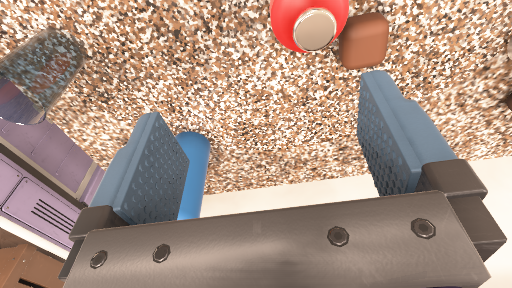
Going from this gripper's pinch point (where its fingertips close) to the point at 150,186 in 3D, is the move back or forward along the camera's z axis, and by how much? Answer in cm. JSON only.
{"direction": "back", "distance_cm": 2.2}

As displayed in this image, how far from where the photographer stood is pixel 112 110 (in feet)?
1.483

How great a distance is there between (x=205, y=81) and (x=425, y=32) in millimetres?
314

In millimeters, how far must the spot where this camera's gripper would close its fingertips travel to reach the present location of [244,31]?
264

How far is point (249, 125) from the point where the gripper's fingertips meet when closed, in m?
0.348

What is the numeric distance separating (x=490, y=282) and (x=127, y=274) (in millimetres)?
1948

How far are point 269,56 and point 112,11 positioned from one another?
21.0cm

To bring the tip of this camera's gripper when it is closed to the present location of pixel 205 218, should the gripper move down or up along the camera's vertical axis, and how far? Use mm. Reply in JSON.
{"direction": "down", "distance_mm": 30}

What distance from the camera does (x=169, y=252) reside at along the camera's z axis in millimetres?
66

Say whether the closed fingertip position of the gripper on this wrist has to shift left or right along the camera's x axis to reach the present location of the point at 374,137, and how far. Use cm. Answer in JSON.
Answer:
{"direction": "right", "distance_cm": 4.3}

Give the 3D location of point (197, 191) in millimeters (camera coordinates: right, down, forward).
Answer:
(-91, 74, 415)

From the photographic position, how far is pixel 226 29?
1.156 ft

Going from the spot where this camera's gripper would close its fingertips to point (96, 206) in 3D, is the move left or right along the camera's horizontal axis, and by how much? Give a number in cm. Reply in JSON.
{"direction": "left", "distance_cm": 5.7}

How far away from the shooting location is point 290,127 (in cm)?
48.2

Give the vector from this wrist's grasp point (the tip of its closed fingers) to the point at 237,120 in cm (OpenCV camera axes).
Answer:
(-3.6, -3.1, 33.8)

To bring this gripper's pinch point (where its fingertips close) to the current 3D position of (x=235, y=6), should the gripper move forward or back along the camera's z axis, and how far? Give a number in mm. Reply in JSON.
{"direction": "forward", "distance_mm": 200}

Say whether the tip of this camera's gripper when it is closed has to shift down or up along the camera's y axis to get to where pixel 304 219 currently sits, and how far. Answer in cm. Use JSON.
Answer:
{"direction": "down", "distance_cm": 2.8}

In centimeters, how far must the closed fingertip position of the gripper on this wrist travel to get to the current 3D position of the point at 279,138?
37.4

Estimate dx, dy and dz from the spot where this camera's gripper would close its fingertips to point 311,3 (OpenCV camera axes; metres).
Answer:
(0.049, -0.122, 0.119)

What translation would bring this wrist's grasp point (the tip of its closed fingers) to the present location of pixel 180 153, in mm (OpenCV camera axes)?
(-43, 15, 10)
